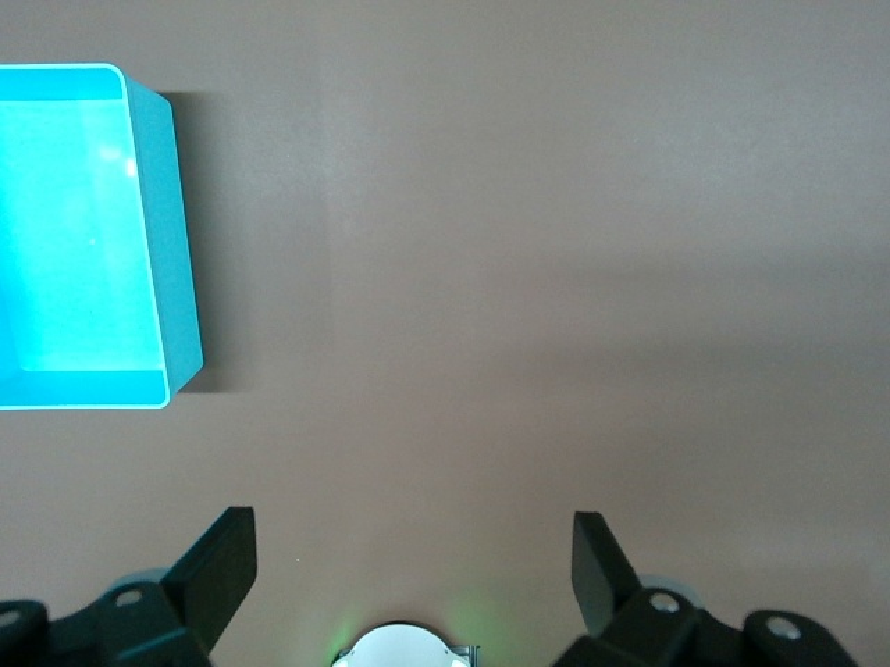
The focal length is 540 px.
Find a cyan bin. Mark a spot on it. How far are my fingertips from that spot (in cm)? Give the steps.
Where the fingertips would meet: at (415, 543), depth ≈ 16.4 cm
Cyan bin: at (98, 291), depth ≈ 61.5 cm
Ahead = object depth − fingertip depth = 61.5 − 16.4 = 45.1 cm
Right of the fingertips ≈ -39.4 cm
Down from the fingertips ≈ -11.8 cm
Straight-line distance = √(ahead² + right² + down²) = √(45.1² + (-39.4)² + (-11.8)²) = 61.0 cm
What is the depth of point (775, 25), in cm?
54.4
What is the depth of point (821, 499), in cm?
67.6
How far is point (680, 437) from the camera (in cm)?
65.5
